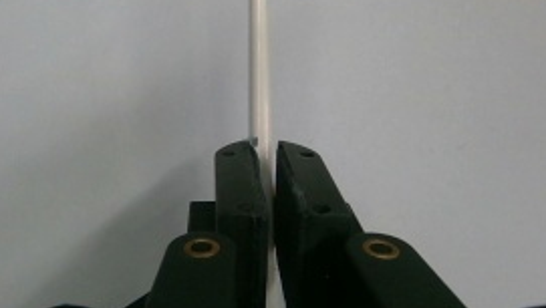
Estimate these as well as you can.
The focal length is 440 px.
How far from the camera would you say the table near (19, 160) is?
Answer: 12.9cm.
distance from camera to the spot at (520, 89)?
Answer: 18.8cm.
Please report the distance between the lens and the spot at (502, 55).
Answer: 19.4cm.
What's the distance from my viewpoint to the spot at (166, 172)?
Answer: 13.9cm.
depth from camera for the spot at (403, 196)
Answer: 15.5cm.
